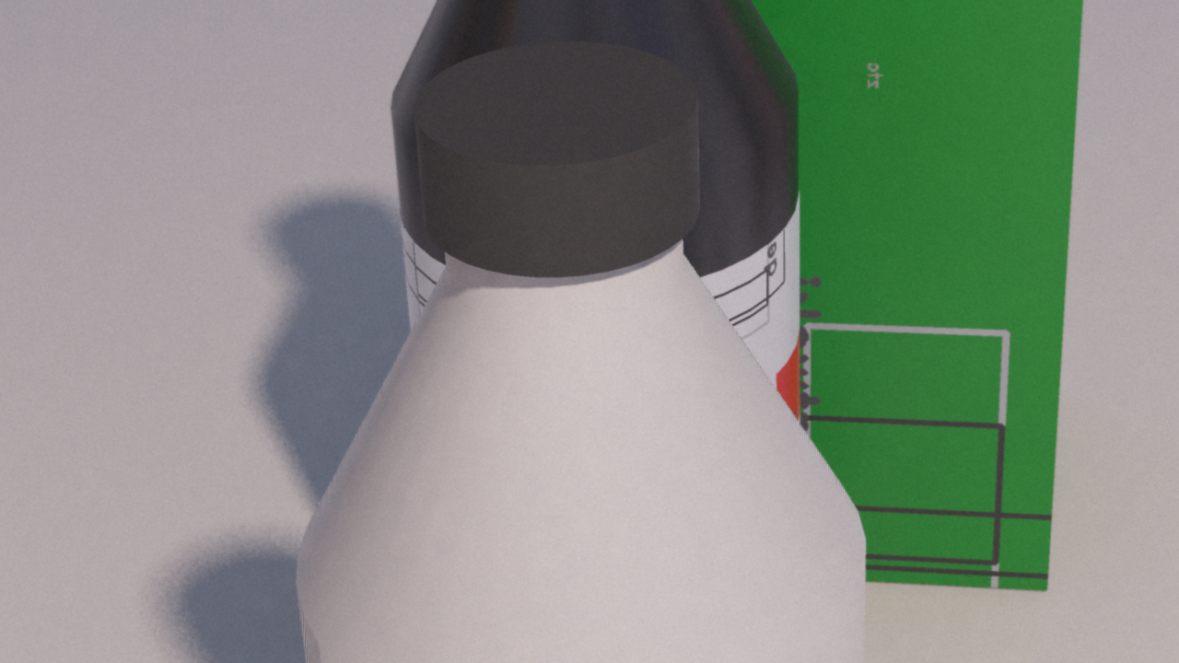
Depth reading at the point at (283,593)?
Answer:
517 millimetres.
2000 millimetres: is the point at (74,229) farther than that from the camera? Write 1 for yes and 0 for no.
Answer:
0
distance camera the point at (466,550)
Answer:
The camera is 272 millimetres from the point at (466,550).
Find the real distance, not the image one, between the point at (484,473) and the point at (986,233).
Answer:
It's about 215 millimetres.
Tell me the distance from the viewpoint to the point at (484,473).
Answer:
It's 271 millimetres away.
